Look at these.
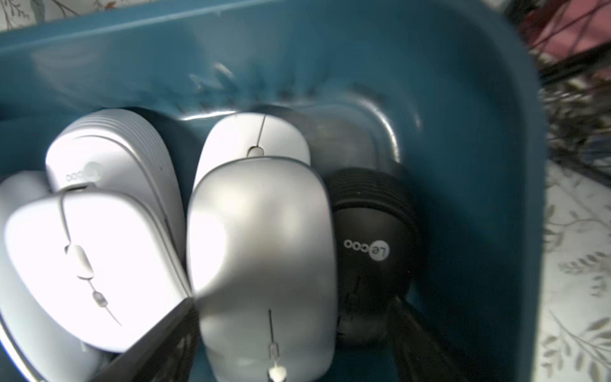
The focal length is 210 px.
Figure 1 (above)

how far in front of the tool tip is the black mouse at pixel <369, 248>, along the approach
0.7 inches
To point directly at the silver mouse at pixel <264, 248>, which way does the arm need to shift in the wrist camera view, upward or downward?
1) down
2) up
2
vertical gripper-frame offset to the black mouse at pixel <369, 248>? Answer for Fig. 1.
0.7 inches up
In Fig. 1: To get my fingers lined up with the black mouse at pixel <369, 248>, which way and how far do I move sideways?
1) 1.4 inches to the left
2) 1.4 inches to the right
2
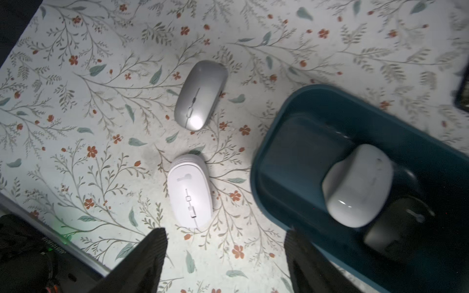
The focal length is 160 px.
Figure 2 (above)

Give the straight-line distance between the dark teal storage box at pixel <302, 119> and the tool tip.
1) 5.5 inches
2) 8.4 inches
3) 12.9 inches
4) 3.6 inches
2
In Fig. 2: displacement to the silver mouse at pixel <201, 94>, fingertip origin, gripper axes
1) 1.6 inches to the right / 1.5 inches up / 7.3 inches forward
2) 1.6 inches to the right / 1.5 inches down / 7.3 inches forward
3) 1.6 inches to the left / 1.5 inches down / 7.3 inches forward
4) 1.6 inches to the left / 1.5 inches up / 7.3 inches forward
4
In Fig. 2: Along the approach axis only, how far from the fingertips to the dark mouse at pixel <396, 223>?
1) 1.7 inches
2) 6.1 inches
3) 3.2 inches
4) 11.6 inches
3
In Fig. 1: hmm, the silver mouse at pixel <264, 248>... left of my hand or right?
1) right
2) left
2
